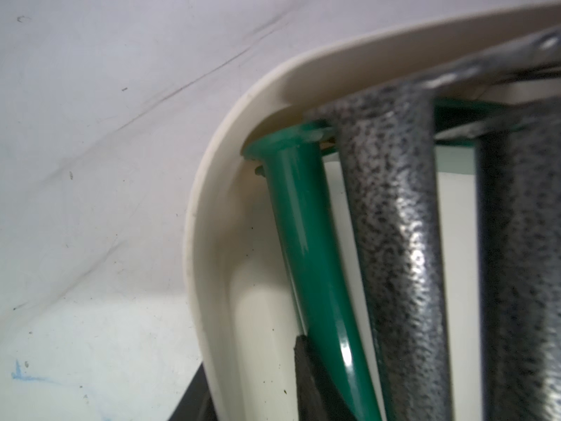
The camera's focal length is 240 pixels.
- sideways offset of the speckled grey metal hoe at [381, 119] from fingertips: right by 32 mm
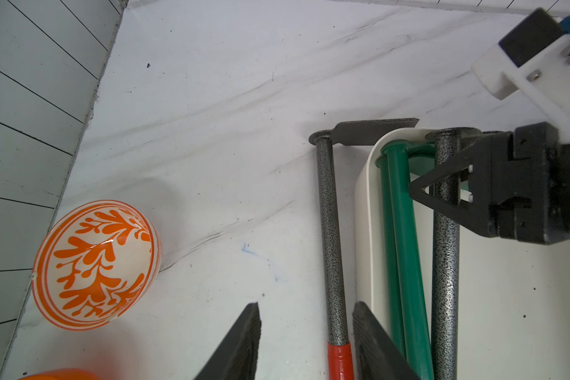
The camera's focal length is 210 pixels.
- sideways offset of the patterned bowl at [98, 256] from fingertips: left by 223 mm
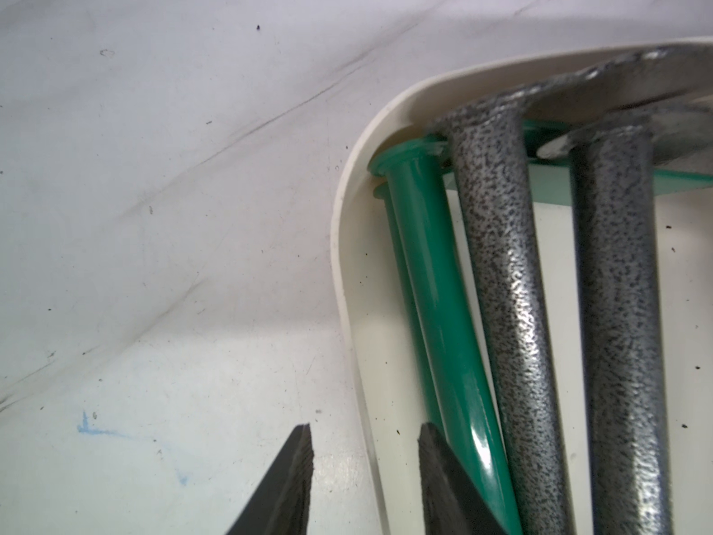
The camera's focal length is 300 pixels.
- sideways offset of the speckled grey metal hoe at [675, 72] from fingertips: right by 83 mm
